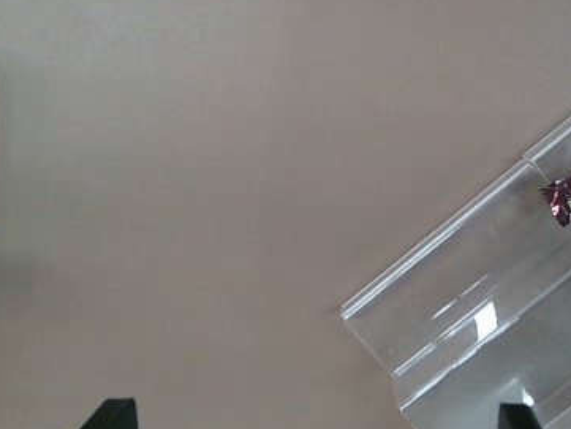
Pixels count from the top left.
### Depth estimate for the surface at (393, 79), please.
57.2 cm

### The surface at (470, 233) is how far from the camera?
58.1 cm

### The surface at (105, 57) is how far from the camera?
60.6 cm

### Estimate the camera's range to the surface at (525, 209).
56.9 cm

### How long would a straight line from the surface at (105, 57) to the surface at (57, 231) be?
17.3 cm

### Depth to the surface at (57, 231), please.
64.1 cm

